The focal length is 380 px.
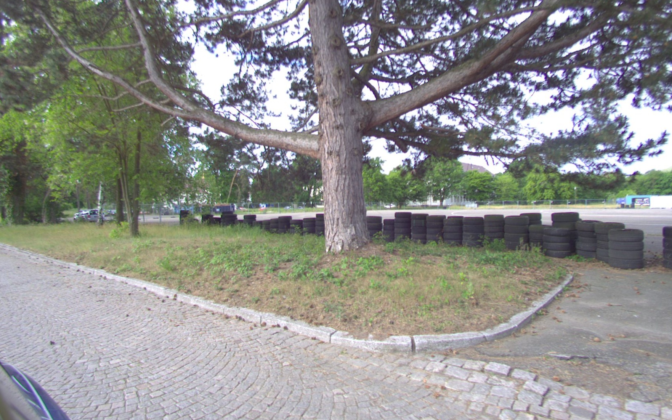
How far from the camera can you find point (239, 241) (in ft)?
42.6

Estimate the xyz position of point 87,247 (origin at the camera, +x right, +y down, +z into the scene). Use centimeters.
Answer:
(-801, 118, 1227)

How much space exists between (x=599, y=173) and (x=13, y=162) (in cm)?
3119

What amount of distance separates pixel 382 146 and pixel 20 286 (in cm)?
1041

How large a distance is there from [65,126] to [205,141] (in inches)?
184

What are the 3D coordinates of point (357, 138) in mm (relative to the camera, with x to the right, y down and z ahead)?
(446, -1449, 7904)

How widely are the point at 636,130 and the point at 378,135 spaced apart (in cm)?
780

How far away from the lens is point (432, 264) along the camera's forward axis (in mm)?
6804

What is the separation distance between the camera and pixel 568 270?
740 cm

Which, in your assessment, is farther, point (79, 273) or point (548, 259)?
point (79, 273)

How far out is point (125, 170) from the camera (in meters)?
18.4

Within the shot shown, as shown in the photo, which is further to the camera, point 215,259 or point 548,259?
point 215,259

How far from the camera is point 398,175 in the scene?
13356mm

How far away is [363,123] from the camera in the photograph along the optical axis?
7904 millimetres

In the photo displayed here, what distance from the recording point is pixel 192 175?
2017cm

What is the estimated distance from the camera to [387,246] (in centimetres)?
827

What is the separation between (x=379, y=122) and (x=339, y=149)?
3.99ft

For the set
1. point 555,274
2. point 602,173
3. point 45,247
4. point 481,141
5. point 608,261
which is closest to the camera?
point 555,274

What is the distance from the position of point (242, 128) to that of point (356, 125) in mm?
3727

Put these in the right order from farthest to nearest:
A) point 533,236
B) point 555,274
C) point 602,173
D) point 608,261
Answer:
point 533,236 > point 602,173 > point 608,261 > point 555,274

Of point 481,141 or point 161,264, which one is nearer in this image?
point 481,141

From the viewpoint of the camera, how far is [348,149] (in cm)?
773

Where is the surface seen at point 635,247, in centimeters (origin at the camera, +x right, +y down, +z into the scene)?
(626, 76, 792)
